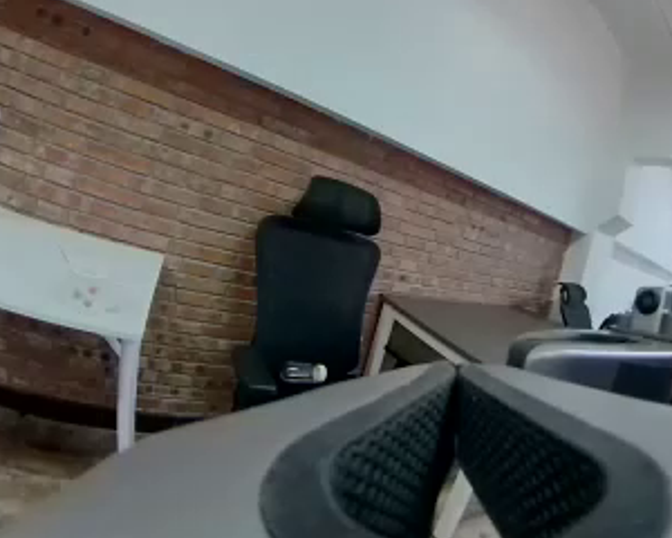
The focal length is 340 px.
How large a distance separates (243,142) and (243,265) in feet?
1.54

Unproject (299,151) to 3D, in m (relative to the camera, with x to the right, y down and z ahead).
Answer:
(-0.162, -0.458, 1.332)

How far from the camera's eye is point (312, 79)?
3.705 feet

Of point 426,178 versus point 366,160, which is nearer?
point 366,160

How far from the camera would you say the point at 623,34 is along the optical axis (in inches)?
61.55

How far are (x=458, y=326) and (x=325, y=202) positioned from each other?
77.6 centimetres

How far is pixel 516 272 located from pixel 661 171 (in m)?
2.68

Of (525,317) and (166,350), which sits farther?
(525,317)

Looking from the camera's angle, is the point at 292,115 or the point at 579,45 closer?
the point at 292,115

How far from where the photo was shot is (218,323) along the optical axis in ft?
4.73

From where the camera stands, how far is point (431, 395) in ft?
0.32

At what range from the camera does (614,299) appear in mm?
2630

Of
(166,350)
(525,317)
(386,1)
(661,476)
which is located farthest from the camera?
(525,317)

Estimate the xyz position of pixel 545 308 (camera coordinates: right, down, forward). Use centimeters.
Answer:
(157.7, 37.1, 230.5)

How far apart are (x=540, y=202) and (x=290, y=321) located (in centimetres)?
156.6

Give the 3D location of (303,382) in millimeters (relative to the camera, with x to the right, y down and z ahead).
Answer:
(-136, 442, 1388)

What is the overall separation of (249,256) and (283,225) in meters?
0.21

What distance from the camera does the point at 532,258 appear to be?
206.9 centimetres

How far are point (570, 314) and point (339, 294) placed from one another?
5.323 feet

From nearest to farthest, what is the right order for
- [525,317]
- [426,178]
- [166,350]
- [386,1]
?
[386,1] < [166,350] < [426,178] < [525,317]

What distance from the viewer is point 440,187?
5.315 ft

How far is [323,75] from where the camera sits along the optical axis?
1.14 metres

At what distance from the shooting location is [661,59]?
147.3 cm
